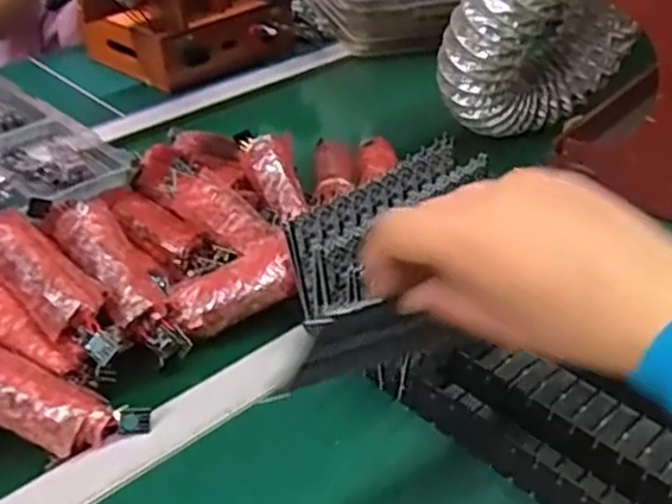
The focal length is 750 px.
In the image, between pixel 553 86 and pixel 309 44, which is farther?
pixel 309 44

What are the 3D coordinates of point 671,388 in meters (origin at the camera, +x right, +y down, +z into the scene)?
(0.104, 0.042, 0.230)

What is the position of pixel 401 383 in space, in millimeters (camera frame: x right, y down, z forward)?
(41, 81, 462)

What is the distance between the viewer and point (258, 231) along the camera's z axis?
1.896 feet

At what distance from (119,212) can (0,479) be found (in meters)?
0.220

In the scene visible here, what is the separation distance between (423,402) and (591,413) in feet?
0.349

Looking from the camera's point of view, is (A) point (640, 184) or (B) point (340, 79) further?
(B) point (340, 79)

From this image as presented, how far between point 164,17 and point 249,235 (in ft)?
1.698

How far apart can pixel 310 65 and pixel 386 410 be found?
0.679 metres

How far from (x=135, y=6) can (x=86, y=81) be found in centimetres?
23.0

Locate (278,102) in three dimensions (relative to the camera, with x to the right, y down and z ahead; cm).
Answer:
(-8.0, -20.8, 104.0)

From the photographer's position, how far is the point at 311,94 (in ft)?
3.511

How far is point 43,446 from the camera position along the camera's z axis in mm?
453

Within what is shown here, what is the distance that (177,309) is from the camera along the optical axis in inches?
21.51

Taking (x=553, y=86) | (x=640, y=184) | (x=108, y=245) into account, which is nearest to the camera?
(x=108, y=245)

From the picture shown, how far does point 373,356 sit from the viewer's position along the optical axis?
0.362 metres

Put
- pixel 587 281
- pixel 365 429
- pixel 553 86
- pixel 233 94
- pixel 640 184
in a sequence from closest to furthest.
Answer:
pixel 587 281, pixel 365 429, pixel 640 184, pixel 553 86, pixel 233 94

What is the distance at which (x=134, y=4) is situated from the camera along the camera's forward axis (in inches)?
36.87

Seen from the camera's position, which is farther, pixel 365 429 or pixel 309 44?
pixel 309 44

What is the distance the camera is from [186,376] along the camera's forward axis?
53.2cm

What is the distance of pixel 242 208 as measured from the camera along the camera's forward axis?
576 mm

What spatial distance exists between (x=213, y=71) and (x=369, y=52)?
228mm

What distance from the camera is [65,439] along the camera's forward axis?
453mm
